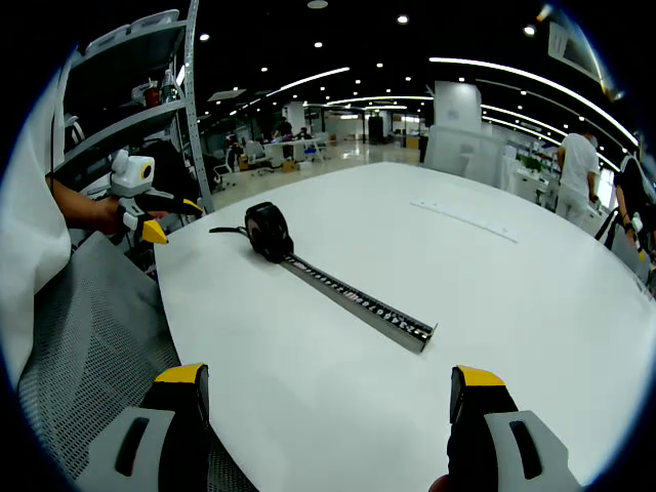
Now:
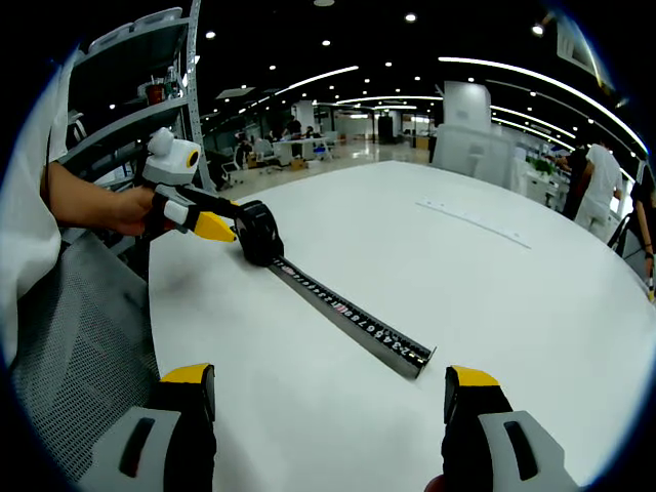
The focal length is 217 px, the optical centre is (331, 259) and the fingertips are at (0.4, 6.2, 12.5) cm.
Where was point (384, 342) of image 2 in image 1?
[393, 323]
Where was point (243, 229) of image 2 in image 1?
[255, 228]
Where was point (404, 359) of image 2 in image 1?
[410, 335]
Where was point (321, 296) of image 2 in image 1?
[333, 287]
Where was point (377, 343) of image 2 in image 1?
[386, 324]
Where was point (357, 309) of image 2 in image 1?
[366, 296]
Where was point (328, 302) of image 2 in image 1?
[340, 292]
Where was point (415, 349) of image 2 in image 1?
[419, 327]
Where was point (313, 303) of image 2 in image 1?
[325, 293]
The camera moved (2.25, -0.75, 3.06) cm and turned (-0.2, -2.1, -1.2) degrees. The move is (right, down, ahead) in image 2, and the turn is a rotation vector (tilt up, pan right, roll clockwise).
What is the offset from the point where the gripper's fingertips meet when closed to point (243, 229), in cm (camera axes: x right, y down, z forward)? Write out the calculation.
In image 1: (255, 228)
Lens distortion: too large to triangulate
Depth: about 30.4 cm
Right of the camera: about -13.1 cm
Down from the camera: about -4.5 cm
From the fingertips = (right, down, depth) - fingertips = (-13.1, -4.5, 30.4) - (0.4, 6.2, 12.5) = (-13.5, -10.7, 17.9) cm
Between the fingers? no
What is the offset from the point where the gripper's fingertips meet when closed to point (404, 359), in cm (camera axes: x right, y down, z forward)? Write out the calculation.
In image 1: (410, 335)
Lens distortion: too large to triangulate
Depth: about 15.9 cm
Right of the camera: about 6.0 cm
Down from the camera: about 8.3 cm
From the fingertips = (right, down, depth) - fingertips = (6.0, 8.3, 15.9) - (0.4, 6.2, 12.5) = (5.6, 2.1, 3.4) cm
Between the fingers? no
